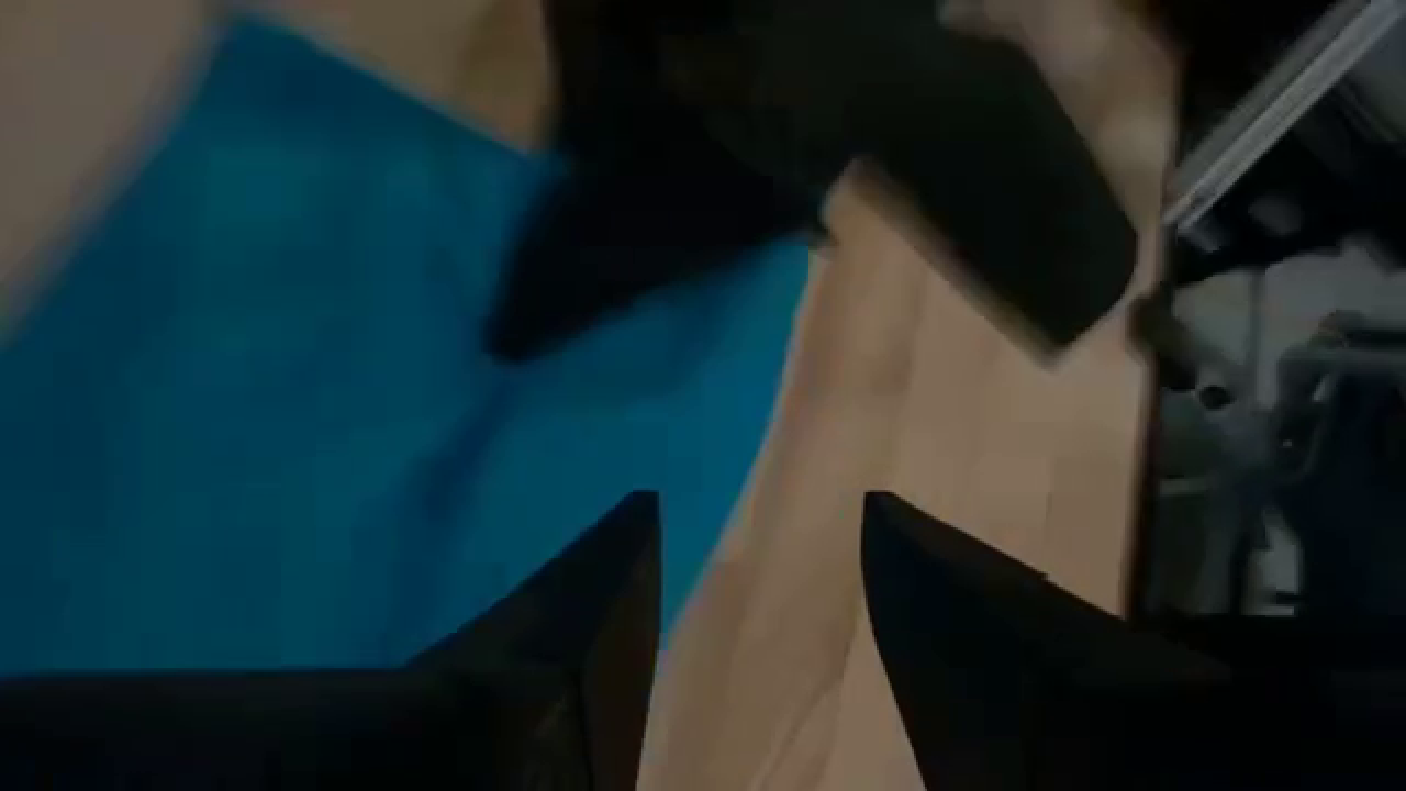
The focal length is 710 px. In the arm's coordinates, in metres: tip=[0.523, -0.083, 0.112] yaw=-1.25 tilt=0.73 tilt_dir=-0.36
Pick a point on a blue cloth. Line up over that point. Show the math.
Blue cloth: pixel (295, 482)
Going straight down, the gripper lands at: (561, 532)
Error right in the picture ≈ -0.067 m
Error up in the picture ≈ 0.012 m
Picture right, in the arm's axes = (cos(yaw), sin(yaw)) = (cos(-1.25), sin(-1.25)) = (0.315, -0.949)
Picture up, in the arm's axes = (-sin(yaw), cos(yaw)) = (0.949, 0.315)
Move = error right × picture right + error up × picture up = -0.067 × (0.315, -0.949) + 0.012 × (0.949, 0.315) = (-0.010, 0.067) m
Target = tip + move = (0.523, -0.083) + (-0.010, 0.067) = (0.513, -0.016) m
Length of the move = √((-0.010)² + 0.067²) = 0.068 m
Lined up before moving (within 0.02 m)? 0.068 ≥ 0.02, so no
